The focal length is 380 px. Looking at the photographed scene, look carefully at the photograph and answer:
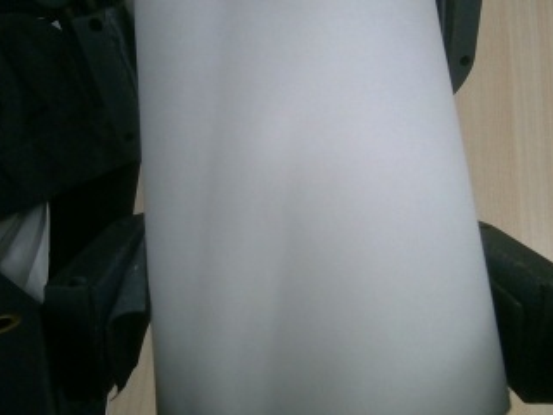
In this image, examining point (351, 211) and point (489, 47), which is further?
point (489, 47)

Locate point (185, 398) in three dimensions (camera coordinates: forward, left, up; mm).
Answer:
(63, 15, -32)

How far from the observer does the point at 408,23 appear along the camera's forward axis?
0.219ft

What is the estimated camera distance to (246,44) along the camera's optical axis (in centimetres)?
6.2

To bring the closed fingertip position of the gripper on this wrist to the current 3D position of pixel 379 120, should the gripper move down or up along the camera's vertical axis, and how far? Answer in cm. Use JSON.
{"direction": "up", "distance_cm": 2.1}

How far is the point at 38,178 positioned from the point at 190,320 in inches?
8.02

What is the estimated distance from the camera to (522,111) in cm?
21.7

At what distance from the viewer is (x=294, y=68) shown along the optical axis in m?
0.061

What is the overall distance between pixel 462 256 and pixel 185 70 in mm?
57

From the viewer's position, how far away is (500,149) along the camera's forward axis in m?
0.208

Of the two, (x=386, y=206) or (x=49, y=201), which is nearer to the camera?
(x=386, y=206)

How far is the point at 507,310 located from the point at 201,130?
0.064m

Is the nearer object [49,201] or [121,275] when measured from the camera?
[121,275]

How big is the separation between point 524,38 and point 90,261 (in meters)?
0.262

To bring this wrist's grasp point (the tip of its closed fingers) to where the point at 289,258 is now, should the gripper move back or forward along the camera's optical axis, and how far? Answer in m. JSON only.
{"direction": "back", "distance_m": 0.053}

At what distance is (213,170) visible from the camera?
0.061 metres

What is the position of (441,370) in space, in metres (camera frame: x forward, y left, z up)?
(0.061, -0.027, -0.026)

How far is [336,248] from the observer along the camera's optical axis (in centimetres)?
5.9

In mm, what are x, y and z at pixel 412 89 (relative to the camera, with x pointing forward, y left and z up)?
(65, -23, 20)

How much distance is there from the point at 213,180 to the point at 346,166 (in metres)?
0.021

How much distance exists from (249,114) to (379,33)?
0.027 meters

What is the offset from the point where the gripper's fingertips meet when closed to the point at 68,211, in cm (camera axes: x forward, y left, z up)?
(10.8, 13.0, 0.4)

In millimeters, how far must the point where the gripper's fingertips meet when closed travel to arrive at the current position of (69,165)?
175

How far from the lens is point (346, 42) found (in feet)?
0.206

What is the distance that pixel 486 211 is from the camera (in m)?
0.200
